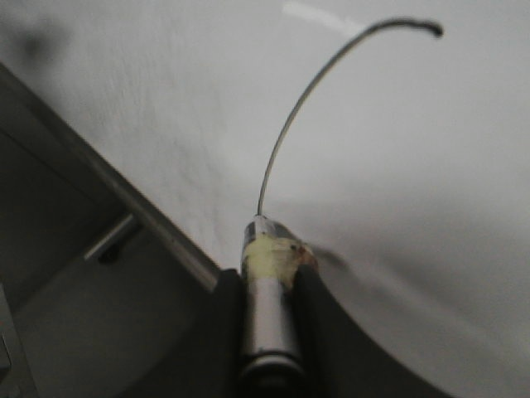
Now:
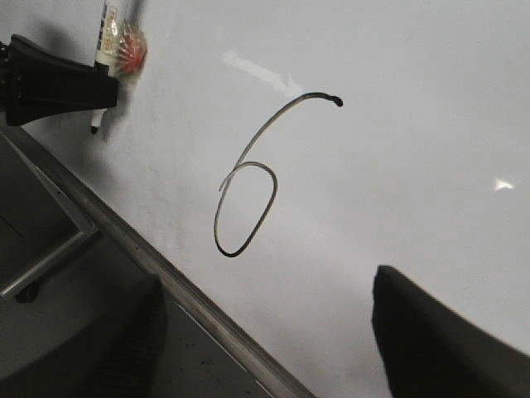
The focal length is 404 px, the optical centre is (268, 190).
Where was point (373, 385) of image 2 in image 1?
out of view
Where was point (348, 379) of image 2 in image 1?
out of view
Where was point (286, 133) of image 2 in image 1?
[347, 89]
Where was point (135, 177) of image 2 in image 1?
[162, 156]
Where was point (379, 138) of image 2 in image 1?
[508, 86]
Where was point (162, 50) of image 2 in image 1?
out of view
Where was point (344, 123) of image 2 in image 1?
[441, 64]
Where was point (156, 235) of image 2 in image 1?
[191, 226]
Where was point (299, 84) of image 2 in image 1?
[364, 8]
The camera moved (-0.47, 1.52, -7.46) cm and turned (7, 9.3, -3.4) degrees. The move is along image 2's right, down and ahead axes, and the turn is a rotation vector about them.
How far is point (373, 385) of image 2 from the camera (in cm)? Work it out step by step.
Same point in image 1: out of view, so can't triangulate
Estimated depth ~ 22.9 cm
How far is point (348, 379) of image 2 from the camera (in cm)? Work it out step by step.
Same point in image 1: out of view, so can't triangulate
Estimated depth ~ 23.7 cm
